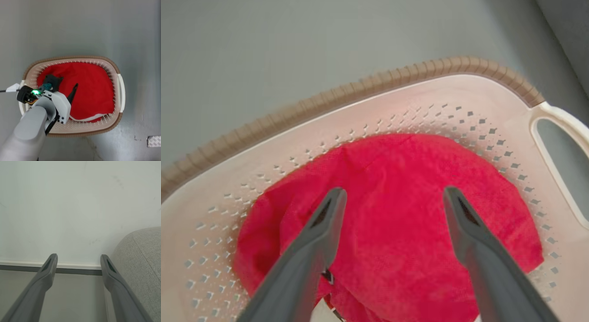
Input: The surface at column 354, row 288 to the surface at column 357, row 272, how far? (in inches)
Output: About 0.5 inches.
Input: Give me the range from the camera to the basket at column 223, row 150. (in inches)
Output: About 5.7 inches.
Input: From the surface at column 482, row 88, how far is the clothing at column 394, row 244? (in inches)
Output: About 5.5 inches.
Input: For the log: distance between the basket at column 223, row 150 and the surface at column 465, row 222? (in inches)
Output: About 5.5 inches.
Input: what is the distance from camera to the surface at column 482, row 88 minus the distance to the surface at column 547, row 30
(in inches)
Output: About -7.0 inches.
